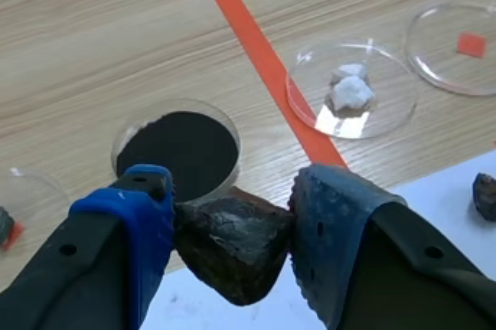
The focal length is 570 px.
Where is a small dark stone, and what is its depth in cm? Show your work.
Location: (489, 195)
Endpoints: (482, 215), (495, 178)
Apparent size = √((495 − 482)² + (215 − 178)²) = 39 px
True size ≈ 2.3 cm
Depth = focal length × true size ÷ apparent size = 570 × 2.3 ÷ 39 = 33.6 cm
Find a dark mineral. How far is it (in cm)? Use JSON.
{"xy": [229, 238], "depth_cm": 13.4}
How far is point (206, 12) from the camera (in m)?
0.466
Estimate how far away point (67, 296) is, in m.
0.091
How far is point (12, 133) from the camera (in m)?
0.420
